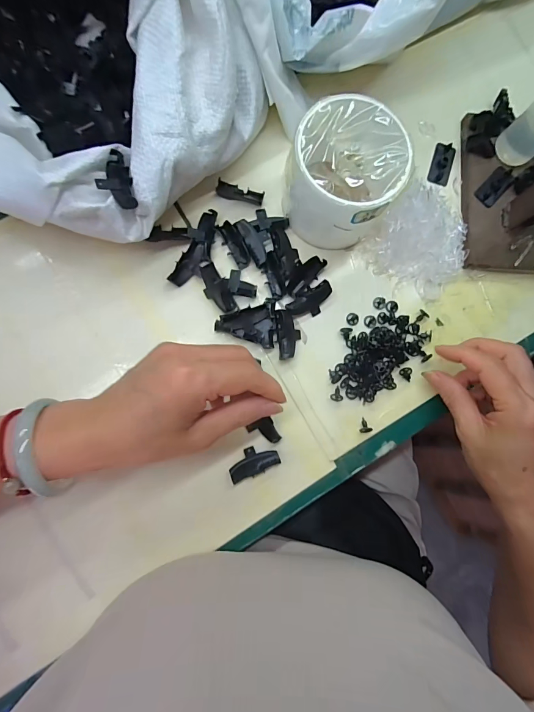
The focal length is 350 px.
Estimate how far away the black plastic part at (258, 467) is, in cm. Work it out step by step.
Edge pixels: (229, 473), (276, 451)
Actual size ≈ 4.2 cm
Size in pixels = √((276 - 229)² + (473 - 451)²) = 52 px
Depth = focal length · actual size / size in pixels = 350 · 4.2 / 52 = 28.3 cm
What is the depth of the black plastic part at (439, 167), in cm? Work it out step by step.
Edge pixels: (450, 143), (438, 185)
Actual size ≈ 4.1 cm
Size in pixels = √((450 - 438)² + (185 - 143)²) = 44 px
Depth = focal length · actual size / size in pixels = 350 · 4.1 / 44 = 32.6 cm
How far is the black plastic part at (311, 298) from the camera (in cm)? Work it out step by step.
Edge pixels: (292, 316), (330, 285)
Actual size ≈ 4.3 cm
Size in pixels = √((330 - 292)² + (316 - 285)²) = 49 px
Depth = focal length · actual size / size in pixels = 350 · 4.3 / 49 = 30.7 cm
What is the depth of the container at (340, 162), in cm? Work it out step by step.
Edge pixels: (346, 94), (346, 249)
Actual size ≈ 12.3 cm
Size in pixels = 249 - 94 = 155 px
Depth = focal length · actual size / size in pixels = 350 · 12.3 / 155 = 27.8 cm
